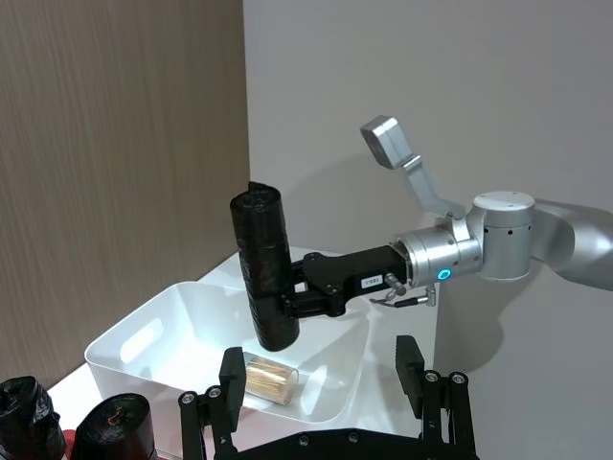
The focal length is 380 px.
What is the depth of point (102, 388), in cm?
40.7
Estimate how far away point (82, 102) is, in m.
0.512
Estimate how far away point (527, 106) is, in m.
0.708
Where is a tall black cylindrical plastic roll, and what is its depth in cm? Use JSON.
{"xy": [259, 218], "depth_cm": 30.0}
